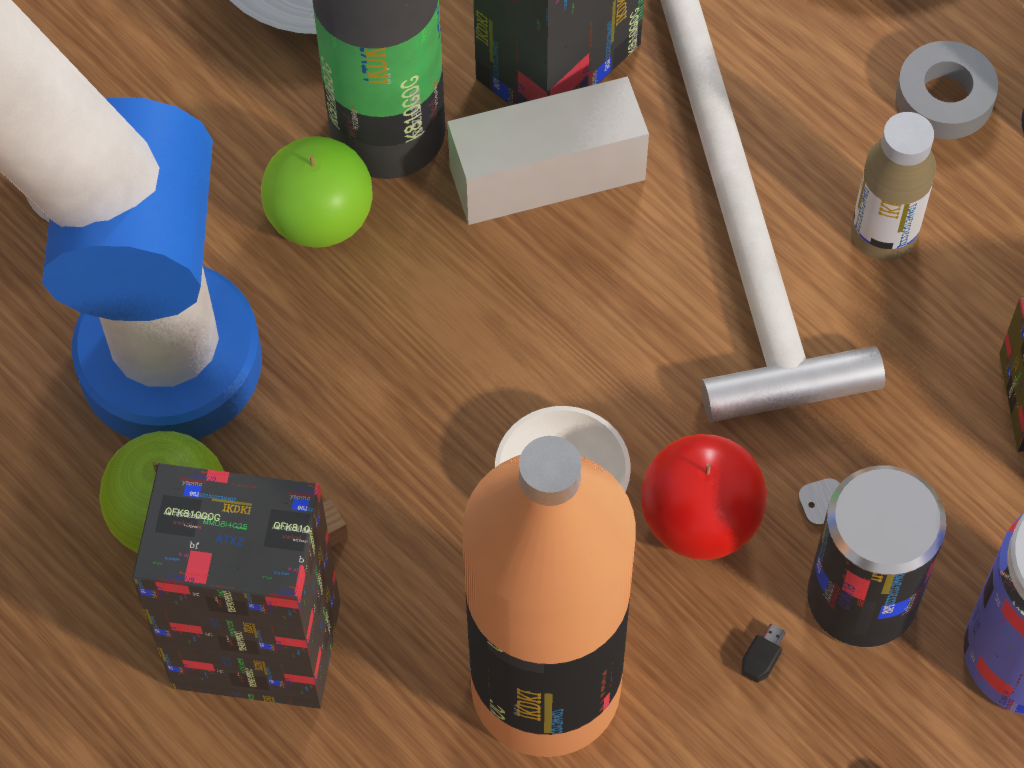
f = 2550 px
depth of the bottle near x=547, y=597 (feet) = 4.2
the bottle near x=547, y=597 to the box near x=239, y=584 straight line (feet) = 0.6
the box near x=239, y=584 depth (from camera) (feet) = 4.4
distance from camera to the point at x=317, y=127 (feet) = 5.5
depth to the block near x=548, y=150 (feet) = 5.2
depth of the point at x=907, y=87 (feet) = 5.5
